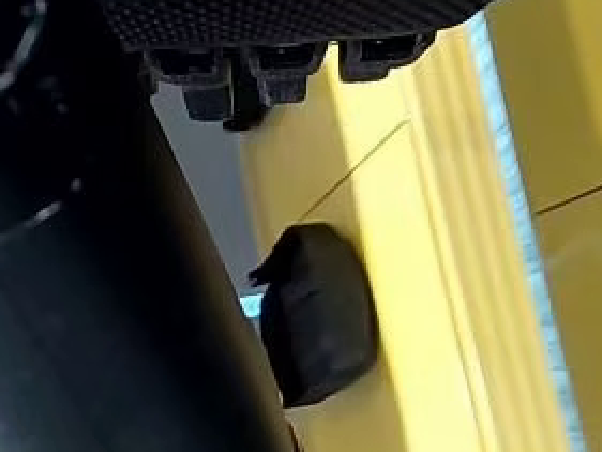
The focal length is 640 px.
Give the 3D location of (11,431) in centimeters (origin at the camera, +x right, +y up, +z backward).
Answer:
(-2.8, -2.0, -5.9)

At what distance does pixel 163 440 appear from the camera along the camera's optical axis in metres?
0.062

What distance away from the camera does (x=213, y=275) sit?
0.067 m

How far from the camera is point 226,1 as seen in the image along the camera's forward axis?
0.210 ft

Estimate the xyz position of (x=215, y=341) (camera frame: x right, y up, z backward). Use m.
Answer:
(-0.009, -0.012, -0.065)

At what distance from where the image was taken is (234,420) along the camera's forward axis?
0.222ft

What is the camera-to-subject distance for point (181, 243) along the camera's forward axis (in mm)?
62

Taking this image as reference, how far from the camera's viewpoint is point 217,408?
6.6cm

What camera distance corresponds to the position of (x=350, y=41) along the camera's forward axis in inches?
3.67

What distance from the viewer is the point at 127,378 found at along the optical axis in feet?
0.192

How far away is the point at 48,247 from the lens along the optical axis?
52 millimetres

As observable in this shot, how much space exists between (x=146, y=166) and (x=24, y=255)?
0.014m

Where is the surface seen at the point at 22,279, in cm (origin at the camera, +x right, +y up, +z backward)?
(-2.3, -0.4, -5.2)
